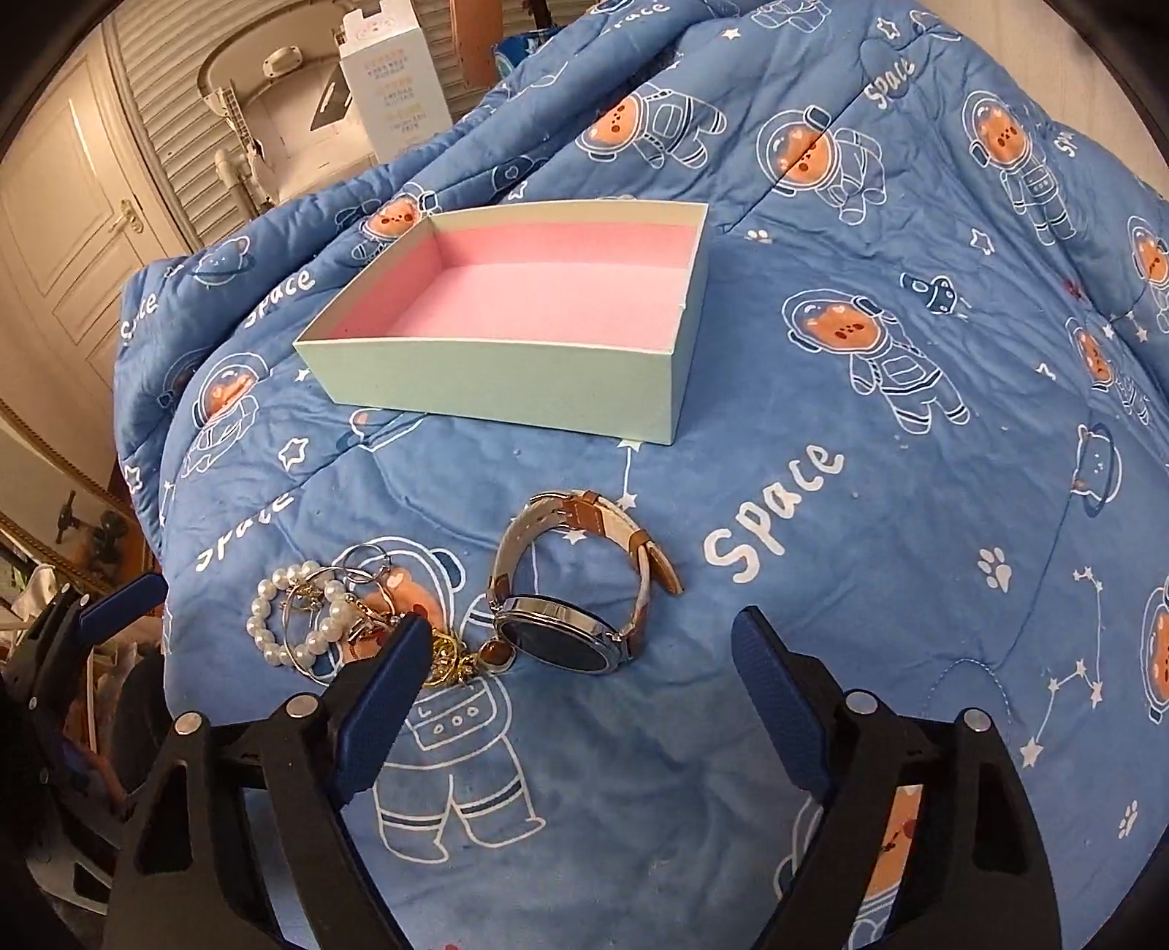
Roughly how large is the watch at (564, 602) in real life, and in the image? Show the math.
Physical span ≈ 5.8 cm
Edges: (529, 655), (626, 513)
Span in pixels = √((626 - 529)² + (655 - 513)²) = 172 px
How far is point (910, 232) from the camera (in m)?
0.227
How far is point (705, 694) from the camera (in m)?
0.127
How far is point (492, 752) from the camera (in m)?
0.123
